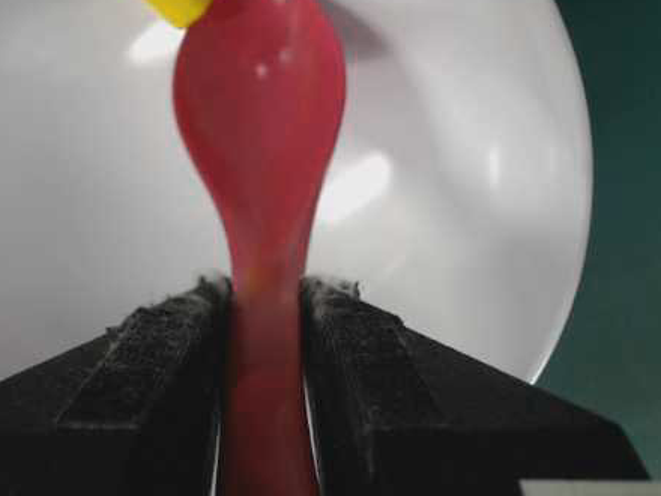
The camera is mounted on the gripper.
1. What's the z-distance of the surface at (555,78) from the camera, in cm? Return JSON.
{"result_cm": 17.1}
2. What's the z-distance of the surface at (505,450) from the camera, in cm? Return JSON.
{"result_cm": 8.0}
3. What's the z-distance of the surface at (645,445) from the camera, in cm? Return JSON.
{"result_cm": 24.7}
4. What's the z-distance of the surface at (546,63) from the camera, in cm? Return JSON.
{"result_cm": 17.1}
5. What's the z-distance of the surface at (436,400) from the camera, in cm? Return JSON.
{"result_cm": 9.1}
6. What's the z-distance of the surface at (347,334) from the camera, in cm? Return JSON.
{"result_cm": 11.9}
